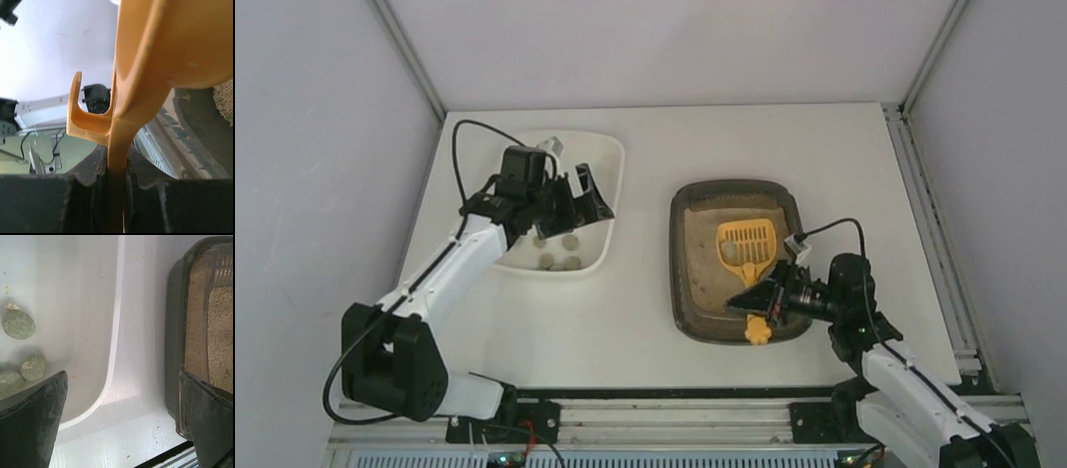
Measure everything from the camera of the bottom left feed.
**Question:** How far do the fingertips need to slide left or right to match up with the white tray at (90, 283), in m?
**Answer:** 0.045 metres to the left

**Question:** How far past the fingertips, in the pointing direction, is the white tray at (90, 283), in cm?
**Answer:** around 15.5 centimetres

